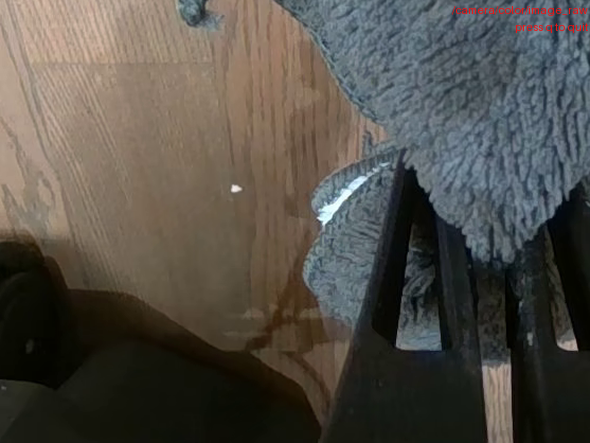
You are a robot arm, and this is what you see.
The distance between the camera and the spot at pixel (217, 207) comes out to 51.5 cm.
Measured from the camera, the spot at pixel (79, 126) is 50.1 cm away.
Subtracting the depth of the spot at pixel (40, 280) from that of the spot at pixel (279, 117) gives -7.7 cm.
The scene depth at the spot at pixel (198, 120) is 48.1 cm.
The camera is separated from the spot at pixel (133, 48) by 46.3 cm.
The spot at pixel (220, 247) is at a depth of 53.2 cm.
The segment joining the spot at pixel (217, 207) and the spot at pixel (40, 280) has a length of 14.1 cm.
